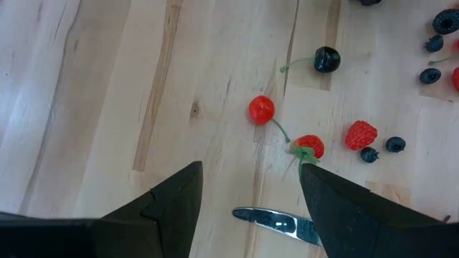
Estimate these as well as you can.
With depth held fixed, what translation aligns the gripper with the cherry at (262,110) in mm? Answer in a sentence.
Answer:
The offset is 17 millimetres to the right and 2 millimetres up.
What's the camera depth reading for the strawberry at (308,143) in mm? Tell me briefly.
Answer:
About 209 millimetres from the camera.
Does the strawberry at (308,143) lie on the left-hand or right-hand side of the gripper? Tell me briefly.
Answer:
Right, judging by the image.
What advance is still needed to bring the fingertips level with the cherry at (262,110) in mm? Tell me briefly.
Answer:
About 107 millimetres along the axis.
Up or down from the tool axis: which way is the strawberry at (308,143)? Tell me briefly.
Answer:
Shift down.
